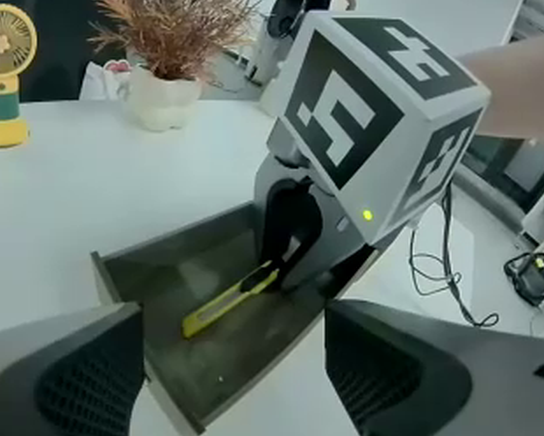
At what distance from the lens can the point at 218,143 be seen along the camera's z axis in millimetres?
396

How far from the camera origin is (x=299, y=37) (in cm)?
9.9

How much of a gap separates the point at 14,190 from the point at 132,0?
9.37 inches

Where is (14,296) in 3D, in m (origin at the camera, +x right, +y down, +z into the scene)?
(-0.173, 0.062, 0.135)

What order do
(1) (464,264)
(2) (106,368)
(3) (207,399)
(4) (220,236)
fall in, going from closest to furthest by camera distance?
(2) (106,368), (3) (207,399), (4) (220,236), (1) (464,264)

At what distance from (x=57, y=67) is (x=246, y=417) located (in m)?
0.715

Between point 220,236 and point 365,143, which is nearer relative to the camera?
point 365,143

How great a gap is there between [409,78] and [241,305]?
0.619 feet

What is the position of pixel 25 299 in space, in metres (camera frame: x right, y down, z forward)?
(-0.166, 0.064, 0.138)

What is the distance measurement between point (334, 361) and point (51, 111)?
1.412ft

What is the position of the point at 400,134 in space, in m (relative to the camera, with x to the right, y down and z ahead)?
(0.044, -0.027, 0.083)

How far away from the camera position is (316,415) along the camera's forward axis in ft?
0.565

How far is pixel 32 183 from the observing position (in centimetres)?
20.1

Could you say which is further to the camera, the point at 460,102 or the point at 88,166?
the point at 88,166

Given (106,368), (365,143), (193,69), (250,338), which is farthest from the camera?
(193,69)

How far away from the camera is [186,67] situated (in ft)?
0.965

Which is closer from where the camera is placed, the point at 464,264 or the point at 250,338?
the point at 250,338

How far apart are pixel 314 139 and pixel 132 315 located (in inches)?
4.09

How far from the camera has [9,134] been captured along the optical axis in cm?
21.0

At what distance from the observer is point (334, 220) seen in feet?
0.549

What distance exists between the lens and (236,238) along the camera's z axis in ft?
0.845

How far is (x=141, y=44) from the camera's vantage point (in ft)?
0.816

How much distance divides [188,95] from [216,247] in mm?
234
